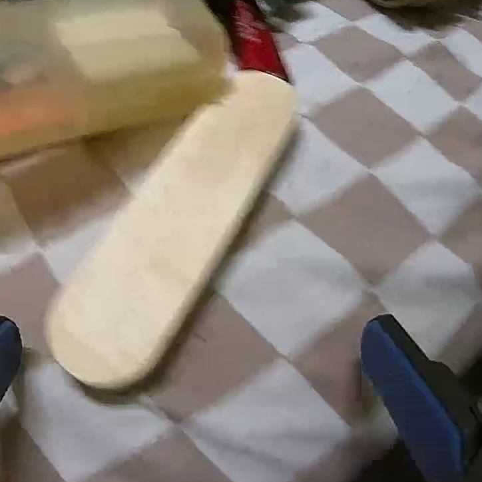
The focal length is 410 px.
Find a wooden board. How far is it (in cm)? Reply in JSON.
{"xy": [123, 306], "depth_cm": 11.5}
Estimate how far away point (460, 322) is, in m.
0.125
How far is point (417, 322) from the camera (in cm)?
12.5
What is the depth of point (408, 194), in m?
0.146
